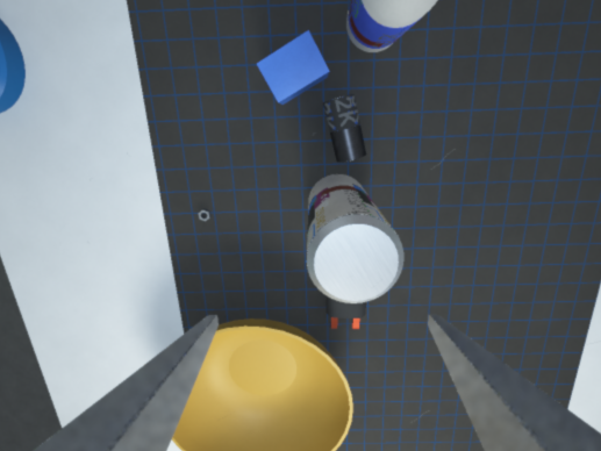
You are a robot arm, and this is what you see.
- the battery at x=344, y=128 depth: 9.9 in
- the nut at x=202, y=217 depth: 12.0 in
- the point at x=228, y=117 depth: 10.9 in
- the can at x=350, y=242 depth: 6.6 in
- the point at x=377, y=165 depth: 11.3 in
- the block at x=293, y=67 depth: 8.9 in
